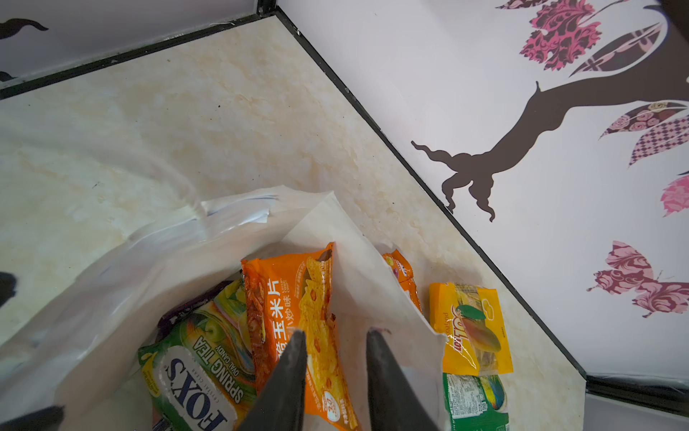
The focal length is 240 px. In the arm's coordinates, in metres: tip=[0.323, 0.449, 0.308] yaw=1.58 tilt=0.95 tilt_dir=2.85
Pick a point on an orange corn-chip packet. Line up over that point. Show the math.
Orange corn-chip packet: pixel (288, 286)
Going straight down, the gripper lands at: (263, 330)
Gap right in the image ≈ 0.011 m
Gap up in the image ≈ 0.035 m
Image right, in the arm's axes = (cos(yaw), sin(yaw)) = (cos(1.58), sin(1.58)) = (-0.009, 1.000)
Image up, in the arm's axes = (-sin(yaw), cos(yaw)) = (-1.000, -0.009)
Move = gap right × image right + gap up × image up = 0.011 × (-0.009, 1.000) + 0.035 × (-1.000, -0.009) = (-0.035, 0.011) m
Target = tip + move = (0.323, 0.449) + (-0.035, 0.011) = (0.288, 0.460) m
Length of the move = √((-0.035)² + 0.011²) = 0.037 m
Lined up before the move (within 0.02 m)? 0.037 ≥ 0.02, so no
